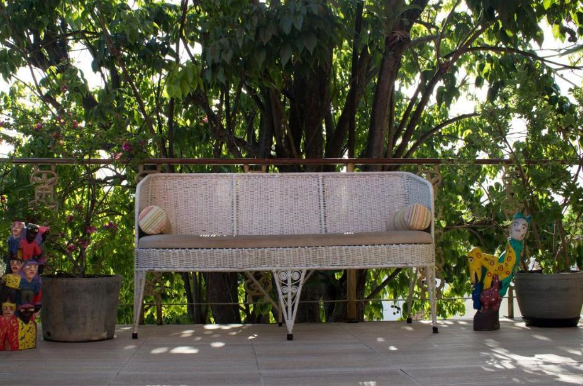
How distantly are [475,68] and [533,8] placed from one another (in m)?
2.86

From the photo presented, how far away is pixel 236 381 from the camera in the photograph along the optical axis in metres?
2.63

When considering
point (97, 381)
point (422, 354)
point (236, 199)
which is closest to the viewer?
point (97, 381)

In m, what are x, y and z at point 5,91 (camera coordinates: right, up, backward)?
(-3.35, 1.19, -8.04)

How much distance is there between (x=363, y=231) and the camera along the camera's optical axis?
4520mm

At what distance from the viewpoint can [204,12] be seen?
19.1 ft

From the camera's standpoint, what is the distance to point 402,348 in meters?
3.38

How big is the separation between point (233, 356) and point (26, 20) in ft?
11.8

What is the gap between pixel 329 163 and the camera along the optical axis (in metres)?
4.50

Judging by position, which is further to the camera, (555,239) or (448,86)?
(448,86)

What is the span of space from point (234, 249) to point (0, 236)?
130cm

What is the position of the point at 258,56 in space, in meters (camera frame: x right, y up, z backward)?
(-0.19, 0.79, -4.01)

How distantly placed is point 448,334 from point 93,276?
1949 mm

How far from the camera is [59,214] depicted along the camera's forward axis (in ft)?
12.6

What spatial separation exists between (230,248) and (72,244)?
85cm

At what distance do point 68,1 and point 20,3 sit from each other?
1094 millimetres

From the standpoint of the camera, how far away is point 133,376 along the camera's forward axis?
269cm

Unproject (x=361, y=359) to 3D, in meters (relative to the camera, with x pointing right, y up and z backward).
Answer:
(0.30, -0.73, -3.09)

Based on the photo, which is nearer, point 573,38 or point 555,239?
point 555,239

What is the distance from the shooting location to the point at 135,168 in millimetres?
4214

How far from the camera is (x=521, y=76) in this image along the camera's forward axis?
4.07 meters

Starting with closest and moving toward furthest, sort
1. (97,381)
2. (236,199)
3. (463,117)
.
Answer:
(97,381)
(236,199)
(463,117)

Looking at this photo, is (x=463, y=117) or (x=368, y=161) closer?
(x=368, y=161)
